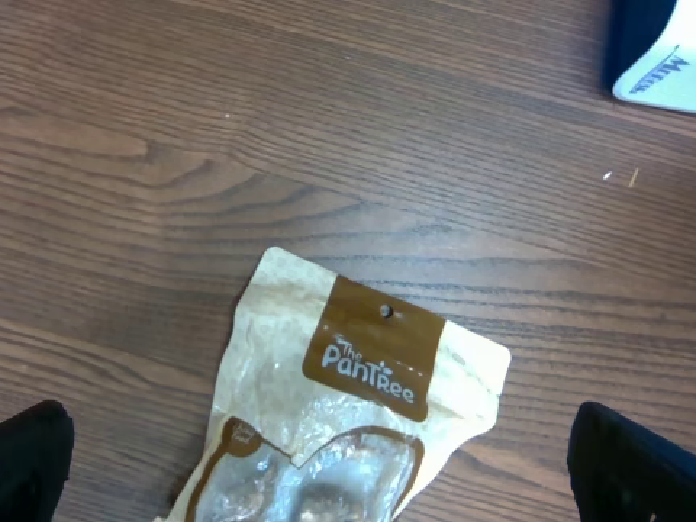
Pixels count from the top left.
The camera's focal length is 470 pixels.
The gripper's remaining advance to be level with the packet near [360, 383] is 14.0 centimeters.
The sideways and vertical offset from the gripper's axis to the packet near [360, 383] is 2.6 centimeters right and 10.7 centimeters down.
